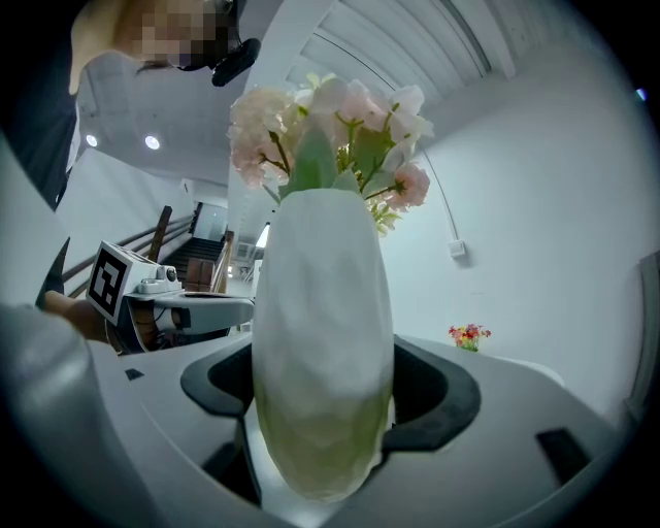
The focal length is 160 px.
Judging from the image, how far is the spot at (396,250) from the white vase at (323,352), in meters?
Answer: 1.161 metres.
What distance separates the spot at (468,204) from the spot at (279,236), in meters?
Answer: 1.060 metres.
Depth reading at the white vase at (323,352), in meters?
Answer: 0.061 metres.
